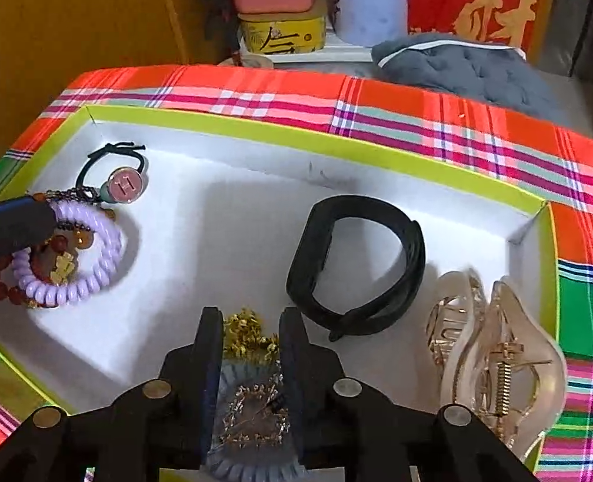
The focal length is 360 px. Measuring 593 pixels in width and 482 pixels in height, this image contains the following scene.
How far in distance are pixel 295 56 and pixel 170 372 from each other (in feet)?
2.681

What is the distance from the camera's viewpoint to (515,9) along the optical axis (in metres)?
0.695

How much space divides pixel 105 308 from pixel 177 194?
7.2 centimetres

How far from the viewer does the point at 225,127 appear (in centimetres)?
18.2

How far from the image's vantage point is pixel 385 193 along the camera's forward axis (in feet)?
0.568

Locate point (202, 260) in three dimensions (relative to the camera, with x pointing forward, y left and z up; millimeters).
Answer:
(166, 44, -9)

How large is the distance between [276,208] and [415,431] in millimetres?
129

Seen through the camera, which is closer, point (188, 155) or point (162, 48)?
point (188, 155)

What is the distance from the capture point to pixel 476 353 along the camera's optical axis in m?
0.096

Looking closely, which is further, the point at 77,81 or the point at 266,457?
the point at 77,81

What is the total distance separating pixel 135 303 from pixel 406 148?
17.0 cm

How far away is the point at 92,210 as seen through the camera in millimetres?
162

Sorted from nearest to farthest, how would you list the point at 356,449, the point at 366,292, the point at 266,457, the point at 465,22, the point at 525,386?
1. the point at 356,449
2. the point at 525,386
3. the point at 266,457
4. the point at 366,292
5. the point at 465,22

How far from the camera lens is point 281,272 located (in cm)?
16.1

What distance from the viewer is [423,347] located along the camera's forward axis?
136 millimetres

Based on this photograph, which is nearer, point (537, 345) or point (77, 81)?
point (537, 345)

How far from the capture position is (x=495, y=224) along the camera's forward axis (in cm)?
16.0

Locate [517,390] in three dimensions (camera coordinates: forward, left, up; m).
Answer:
(0.089, -0.069, -0.045)

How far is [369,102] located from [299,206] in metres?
0.101

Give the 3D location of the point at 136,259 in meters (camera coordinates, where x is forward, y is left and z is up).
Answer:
(0.168, 0.079, -0.010)

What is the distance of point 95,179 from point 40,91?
2.202ft

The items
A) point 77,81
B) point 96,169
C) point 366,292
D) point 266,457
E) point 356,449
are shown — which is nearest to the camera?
point 356,449

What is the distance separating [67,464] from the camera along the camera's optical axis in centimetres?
5.3
